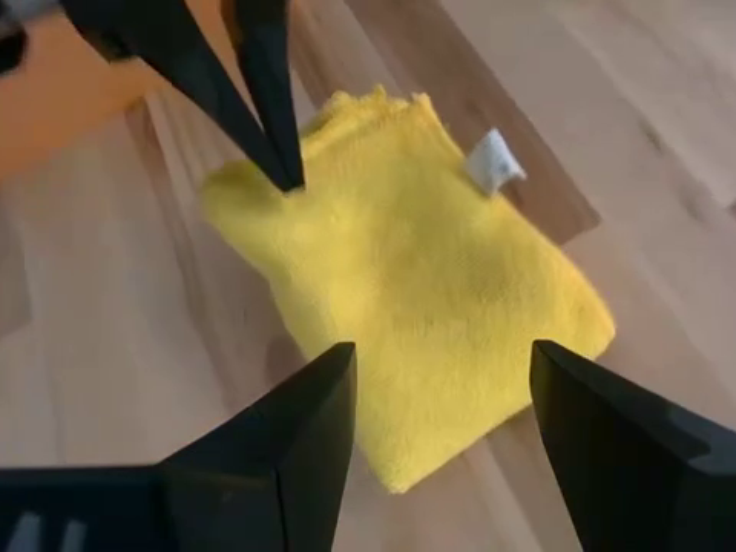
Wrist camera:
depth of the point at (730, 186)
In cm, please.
20.1 centimetres
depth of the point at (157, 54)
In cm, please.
15.4 centimetres
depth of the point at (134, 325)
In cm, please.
25.7 centimetres
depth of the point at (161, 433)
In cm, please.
23.2 centimetres
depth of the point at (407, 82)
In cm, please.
26.6 centimetres
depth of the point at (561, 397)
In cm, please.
8.6 centimetres
